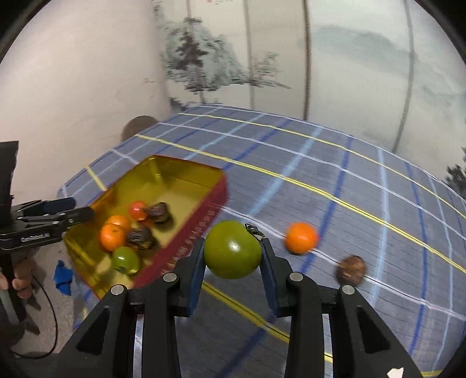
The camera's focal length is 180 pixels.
Q1. To stretch a string straight from the camera to one object, which needs the shorter string, the orange @ 301,238 or the green fruit @ 232,251?
A1. The green fruit.

Q2. If I stand where the camera is, which way do I move my hand to go from the orange @ 301,238 to the red tomato @ 136,211, left or right?
A2. Left.

Q3. Would a rightward swipe starting at the red tomato @ 136,211, as seen by the camera, head toward the green fruit @ 232,251?
A3. Yes.

